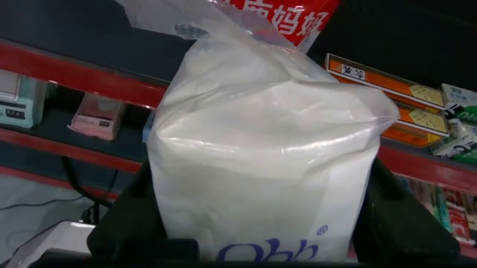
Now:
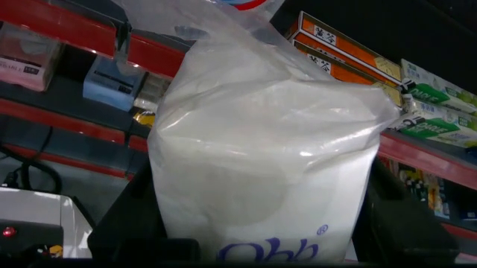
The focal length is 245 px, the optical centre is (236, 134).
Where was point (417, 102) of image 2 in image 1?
[466, 126]
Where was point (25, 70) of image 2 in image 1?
[100, 124]
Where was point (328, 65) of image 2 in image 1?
hidden
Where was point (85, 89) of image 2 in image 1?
[144, 136]
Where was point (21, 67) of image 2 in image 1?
[97, 122]
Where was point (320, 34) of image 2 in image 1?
[348, 72]
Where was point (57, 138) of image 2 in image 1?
[120, 179]
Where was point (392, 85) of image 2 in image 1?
[434, 112]
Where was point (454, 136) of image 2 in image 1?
out of view
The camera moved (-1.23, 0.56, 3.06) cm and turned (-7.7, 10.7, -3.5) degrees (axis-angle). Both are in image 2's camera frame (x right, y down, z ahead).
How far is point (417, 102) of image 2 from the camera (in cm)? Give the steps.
In image 1: (466, 126)
Lens distortion: small
Without the rotation = (466, 126) rotated by (7.7, -10.7, 3.5) degrees = (395, 107)
Shift in x = 395 - 417 = -22 px
Pixels from centre = 395 - 236 = 159 px
Depth = (focal length * move right - pixels from centre * move ahead) / shift = (245 * (-1.23) - 159 * 3.06) / (-22) = (-301.35 - 486.54) / (-22) = -787.89 / (-22) = 35.8 cm
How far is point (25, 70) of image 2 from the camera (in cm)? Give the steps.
In image 1: (100, 124)
Lens distortion: small
Without the rotation = (100, 124) rotated by (7.7, -10.7, 3.5) degrees = (31, 76)
Shift in x = 31 - 25 = 6 px, too small to triangulate
Estimated depth: about 56.3 cm
